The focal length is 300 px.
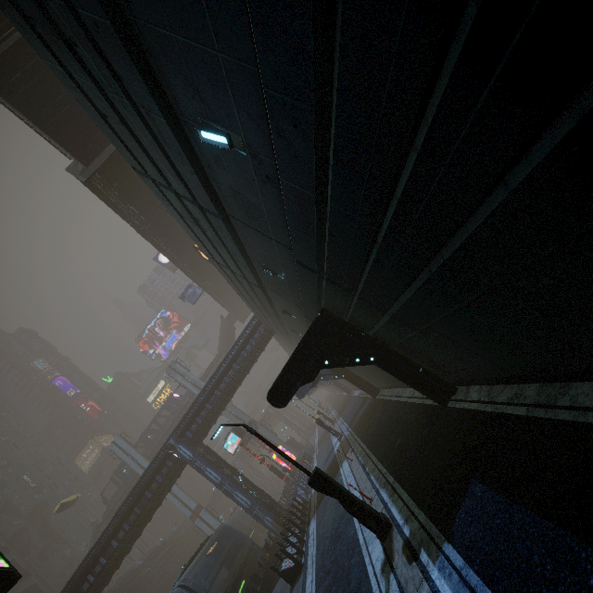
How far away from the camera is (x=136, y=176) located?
22.4 metres

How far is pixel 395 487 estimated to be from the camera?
945 cm

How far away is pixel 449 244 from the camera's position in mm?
3945

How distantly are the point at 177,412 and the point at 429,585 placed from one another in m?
50.8

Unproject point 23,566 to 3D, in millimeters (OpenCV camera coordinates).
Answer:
(-48431, 47938, 52625)

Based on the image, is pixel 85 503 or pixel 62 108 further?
pixel 85 503

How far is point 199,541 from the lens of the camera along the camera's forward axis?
58.5m

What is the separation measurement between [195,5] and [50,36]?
13.0 feet

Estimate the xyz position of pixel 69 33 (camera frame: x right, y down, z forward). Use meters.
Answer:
(-3.61, -4.18, 4.72)

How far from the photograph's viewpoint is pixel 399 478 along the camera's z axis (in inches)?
375

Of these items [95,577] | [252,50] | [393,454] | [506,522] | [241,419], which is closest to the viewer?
[252,50]

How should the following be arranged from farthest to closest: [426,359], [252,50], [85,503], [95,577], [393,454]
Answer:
[85,503], [95,577], [393,454], [426,359], [252,50]

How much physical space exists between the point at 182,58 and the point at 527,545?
8.34 meters

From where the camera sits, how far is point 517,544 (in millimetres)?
4375

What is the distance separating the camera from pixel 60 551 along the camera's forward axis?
64.2 metres

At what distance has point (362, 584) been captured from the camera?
7957 millimetres

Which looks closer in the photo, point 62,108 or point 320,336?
point 320,336

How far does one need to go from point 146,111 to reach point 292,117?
359 centimetres

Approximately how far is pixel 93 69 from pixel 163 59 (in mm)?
2062

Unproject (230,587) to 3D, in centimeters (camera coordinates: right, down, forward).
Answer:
(-400, 1760, 1791)

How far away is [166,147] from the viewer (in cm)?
637

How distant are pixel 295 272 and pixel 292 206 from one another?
4244 millimetres

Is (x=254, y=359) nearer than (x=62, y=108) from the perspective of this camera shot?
No
